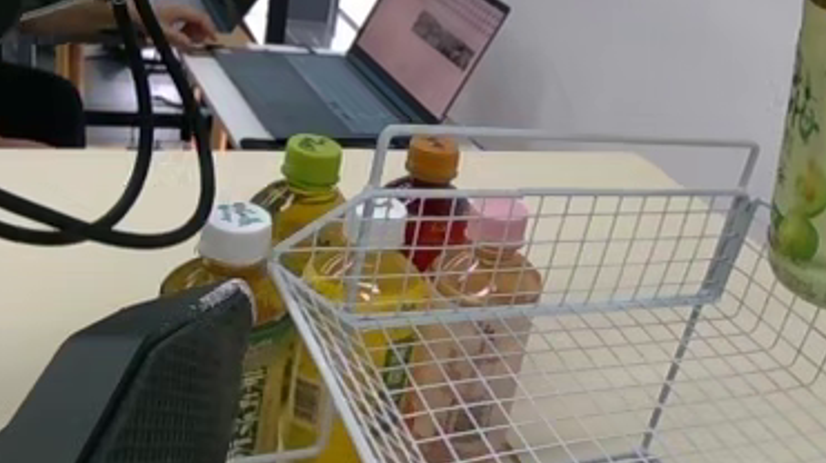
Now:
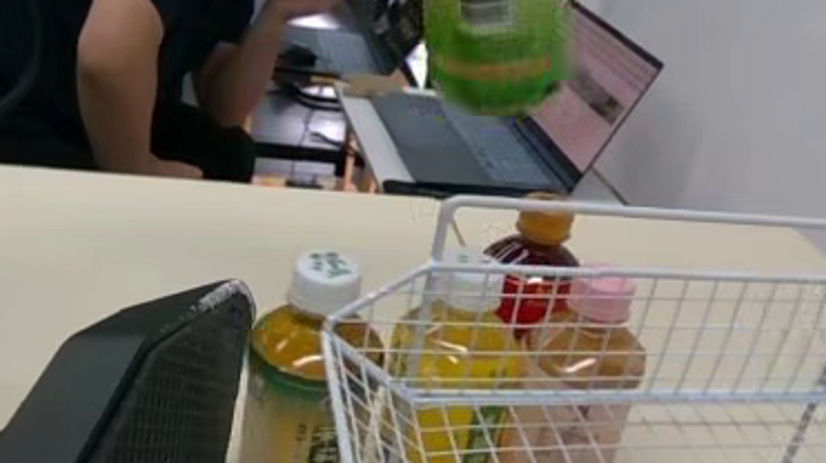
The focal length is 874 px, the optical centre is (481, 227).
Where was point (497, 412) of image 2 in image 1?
[403, 332]
